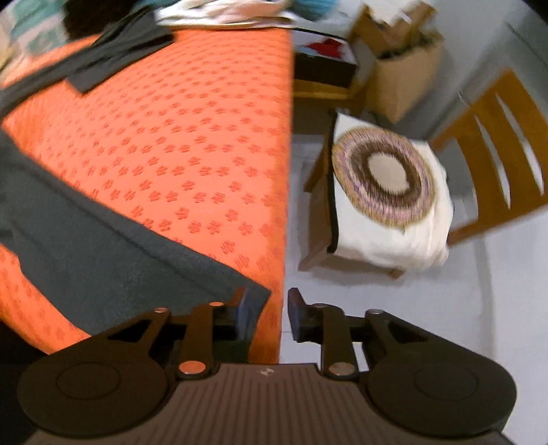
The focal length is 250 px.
(1) What's the depth of pixel <179, 256> in this frame? Use millimetres. Format: JSON
Solution: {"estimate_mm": 207}
(2) How far away does pixel <159, 258> sit from the point where this was shot? Use millimetres. Format: JSON
Solution: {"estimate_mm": 206}
(3) How far is pixel <352, 54> located from pixel <282, 275>? Use millimetres. Format: JSON
Solution: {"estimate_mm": 995}
(4) Need depth of pixel <332, 344> from the camera. Use millimetres. Format: JSON
Solution: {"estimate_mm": 68}
(5) Could you estimate how far pixel <352, 54> is from the camera? Use millimetres. Format: JSON
Solution: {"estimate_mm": 786}
(6) How much more distant than pixel <407, 71> is pixel <301, 242>? Use millimetres. Format: JSON
Solution: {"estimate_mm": 505}
(7) Give me the range from the camera to pixel <282, 275>. Use millimetres. Format: JSON
Solution: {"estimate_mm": 223}
(8) Could you tell me how far apart pixel <159, 258> and pixel <332, 344> really are? Use millimetres. Format: JSON
Solution: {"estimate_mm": 178}
